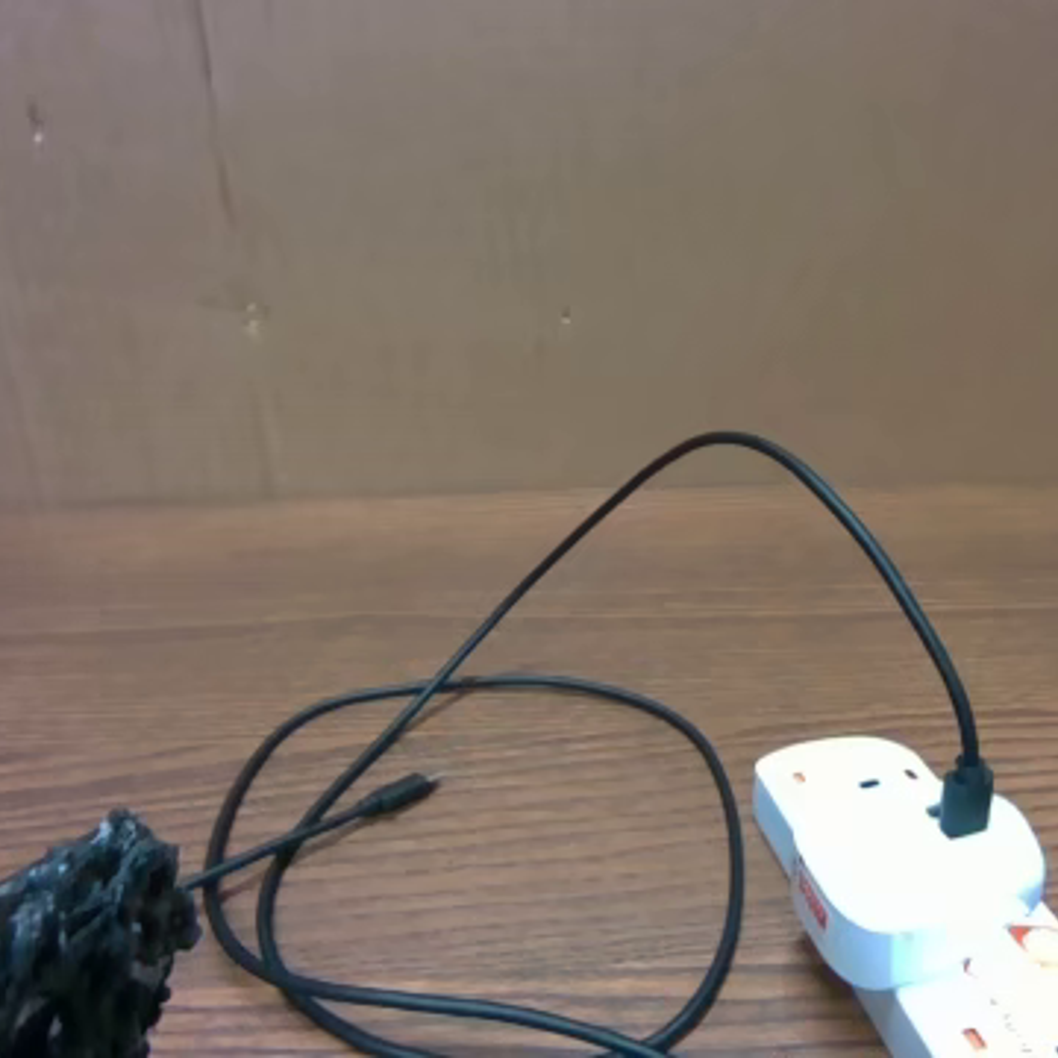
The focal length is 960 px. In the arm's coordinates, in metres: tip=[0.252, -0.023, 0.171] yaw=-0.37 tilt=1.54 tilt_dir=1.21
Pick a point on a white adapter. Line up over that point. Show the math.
White adapter: pixel (909, 894)
Spot straight below the gripper: below the image
Error right in the image ≈ 0.070 m
Error up in the image ≈ 0.121 m
Image right, in the arm's axes = (cos(yaw), sin(yaw)) = (cos(-0.37), sin(-0.37)) = (0.932, -0.362)
Image up, in the arm's axes = (-sin(yaw), cos(yaw)) = (0.362, 0.932)
Move = error right × image right + error up × image up = 0.070 × (0.932, -0.362) + 0.121 × (0.362, 0.932) = (0.109, 0.087) m
New position = tip + move = (0.252, -0.023) + (0.109, 0.087) = (0.361, 0.064) m
Distance to move = √(0.109² + 0.087²) = 0.139 m
Lined up to begin with (within 0.02 m)? 0.139 ≥ 0.02, so no
